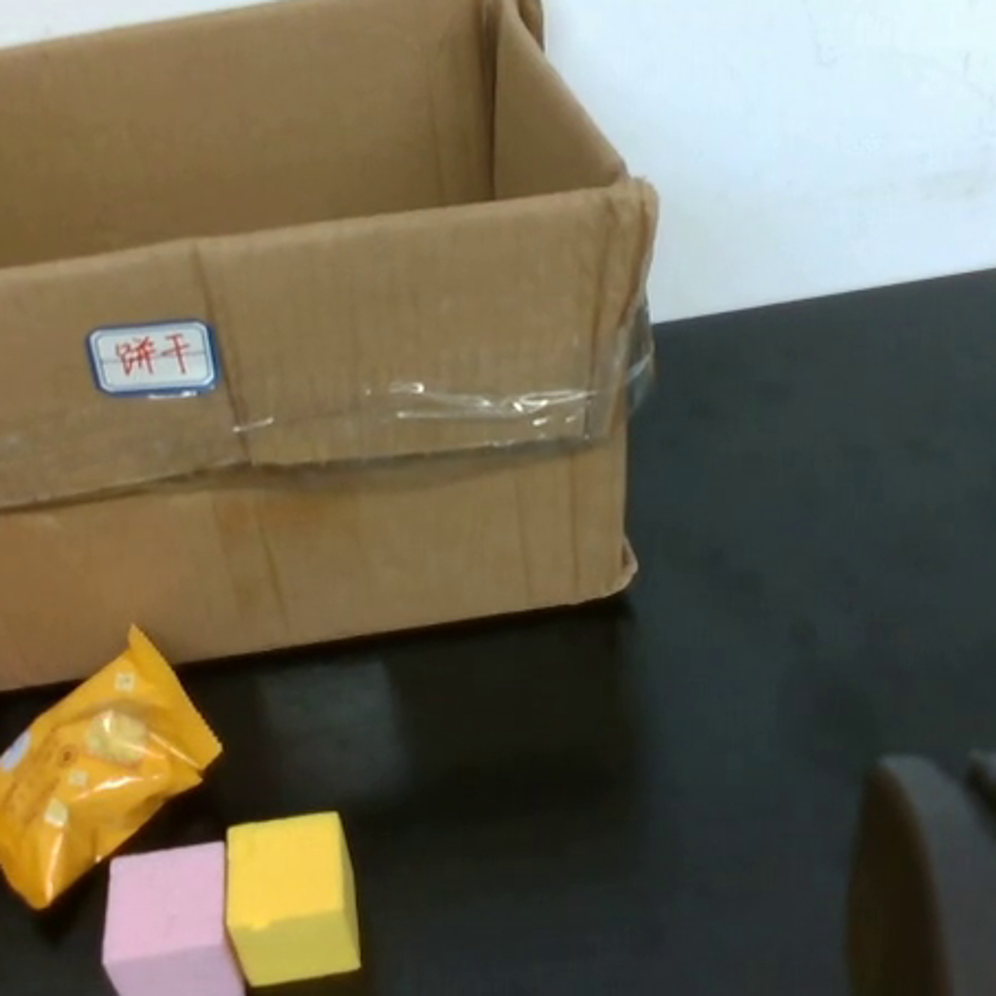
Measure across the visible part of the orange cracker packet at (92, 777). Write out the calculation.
Physical size ~ 5.3 cm
Opposite edges: (42, 715), (135, 831)
Size in pixels = sqrt((135 - 42)**2 + (831 - 715)**2) = 149 px
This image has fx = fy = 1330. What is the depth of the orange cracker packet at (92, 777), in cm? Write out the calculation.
Distance from the camera = focal length * physical size / size in pixels = 1330 * 5.3 / 149 = 47.3 cm
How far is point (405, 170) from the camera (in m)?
0.593
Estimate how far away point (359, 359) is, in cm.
42.4
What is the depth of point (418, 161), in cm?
59.2
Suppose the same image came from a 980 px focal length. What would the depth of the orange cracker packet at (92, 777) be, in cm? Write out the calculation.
Distance from the camera = focal length * physical size / size in pixels = 980 * 5.3 / 149 = 34.9 cm
